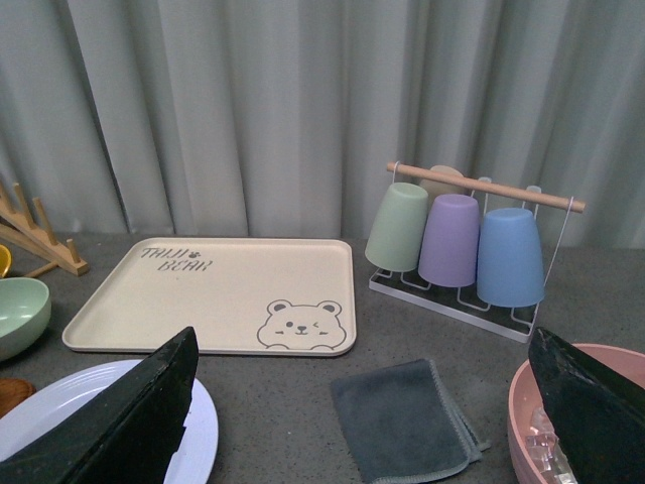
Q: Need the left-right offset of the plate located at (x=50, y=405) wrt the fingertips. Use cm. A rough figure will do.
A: My estimate is 28 centimeters to the left.
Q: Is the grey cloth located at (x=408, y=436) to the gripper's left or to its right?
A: Right!
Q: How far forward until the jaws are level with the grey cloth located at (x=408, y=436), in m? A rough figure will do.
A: Estimated 0.17 meters.
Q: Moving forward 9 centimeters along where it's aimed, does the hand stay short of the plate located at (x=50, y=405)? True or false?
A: true
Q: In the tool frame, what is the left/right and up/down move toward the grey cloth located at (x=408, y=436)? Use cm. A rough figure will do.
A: Go 7 centimeters to the right and 28 centimeters down.
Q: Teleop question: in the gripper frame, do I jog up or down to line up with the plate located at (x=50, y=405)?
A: To aim directly at the plate located at (x=50, y=405), the end effector must shift, in its own frame, down.
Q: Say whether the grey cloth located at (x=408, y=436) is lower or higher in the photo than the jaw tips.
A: The grey cloth located at (x=408, y=436) is lower in the photo.
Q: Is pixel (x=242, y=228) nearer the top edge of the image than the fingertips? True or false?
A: True.
